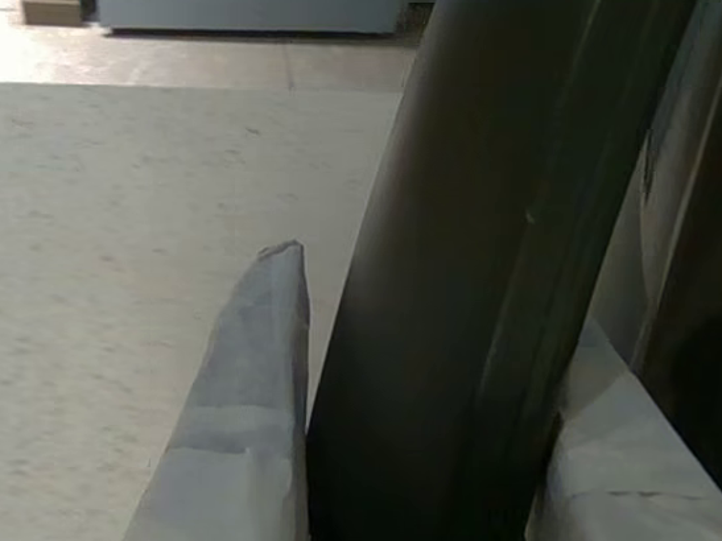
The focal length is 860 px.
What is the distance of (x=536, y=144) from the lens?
92mm

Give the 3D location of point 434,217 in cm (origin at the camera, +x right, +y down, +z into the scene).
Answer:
(0.8, -0.6, 10.1)

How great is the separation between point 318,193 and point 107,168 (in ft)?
0.33

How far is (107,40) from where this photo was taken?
5.825 ft

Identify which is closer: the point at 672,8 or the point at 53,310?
the point at 672,8

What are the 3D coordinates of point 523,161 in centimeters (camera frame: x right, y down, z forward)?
(1.7, -1.1, 9.3)

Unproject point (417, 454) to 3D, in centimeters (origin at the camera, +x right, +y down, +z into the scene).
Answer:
(0.6, 2.2, 9.9)

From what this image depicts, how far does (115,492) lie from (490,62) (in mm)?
255

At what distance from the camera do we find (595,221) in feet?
0.30

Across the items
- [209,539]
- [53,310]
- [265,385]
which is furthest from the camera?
[53,310]

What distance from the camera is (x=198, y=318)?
357 mm

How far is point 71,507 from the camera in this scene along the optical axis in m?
0.30

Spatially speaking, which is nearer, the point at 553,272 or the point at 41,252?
the point at 553,272

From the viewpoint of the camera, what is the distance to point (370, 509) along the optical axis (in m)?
0.10

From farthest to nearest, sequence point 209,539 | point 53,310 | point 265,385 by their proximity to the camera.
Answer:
point 53,310 → point 265,385 → point 209,539

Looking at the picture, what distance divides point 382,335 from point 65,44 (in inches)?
71.47

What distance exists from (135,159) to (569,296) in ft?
1.13

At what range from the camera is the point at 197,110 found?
436mm

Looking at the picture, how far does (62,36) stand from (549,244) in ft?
6.07

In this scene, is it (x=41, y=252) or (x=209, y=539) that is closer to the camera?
(x=209, y=539)

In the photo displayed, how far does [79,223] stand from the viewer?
14.83 inches

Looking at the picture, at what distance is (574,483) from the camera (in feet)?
0.30

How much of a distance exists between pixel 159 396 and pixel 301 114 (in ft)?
0.59
